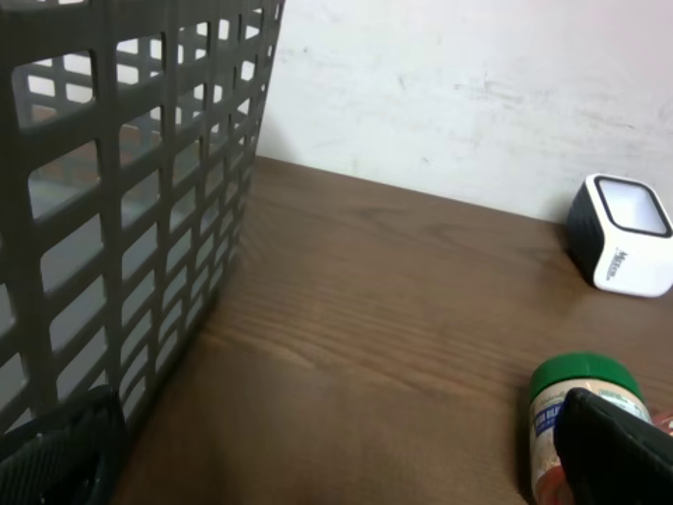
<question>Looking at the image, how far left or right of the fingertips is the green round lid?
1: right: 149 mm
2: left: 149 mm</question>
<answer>1: right: 149 mm</answer>
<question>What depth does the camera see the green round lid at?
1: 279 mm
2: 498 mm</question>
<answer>1: 279 mm</answer>
